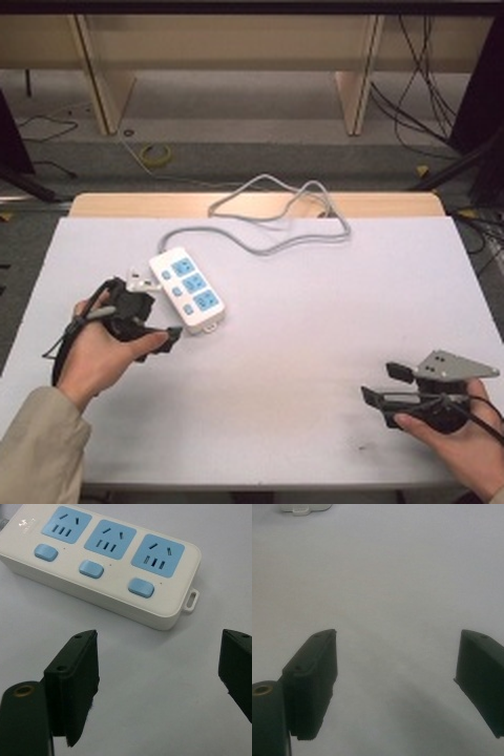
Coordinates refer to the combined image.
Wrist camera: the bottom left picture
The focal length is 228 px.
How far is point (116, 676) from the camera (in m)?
0.175
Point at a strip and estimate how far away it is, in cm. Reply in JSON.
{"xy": [98, 562], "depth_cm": 17.8}
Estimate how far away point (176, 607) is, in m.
0.163
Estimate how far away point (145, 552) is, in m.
0.180
